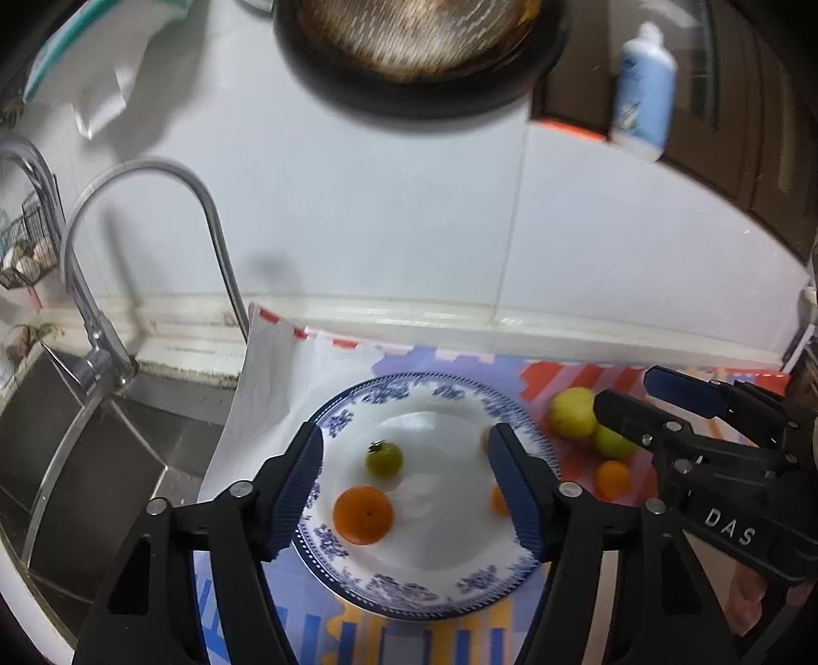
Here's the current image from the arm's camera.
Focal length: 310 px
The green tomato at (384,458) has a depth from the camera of 22.4 centimetres.
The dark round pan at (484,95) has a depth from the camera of 16.7 centimetres.
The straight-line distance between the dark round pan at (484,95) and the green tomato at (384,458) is 28.0 centimetres.
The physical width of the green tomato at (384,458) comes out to 2.8 centimetres.
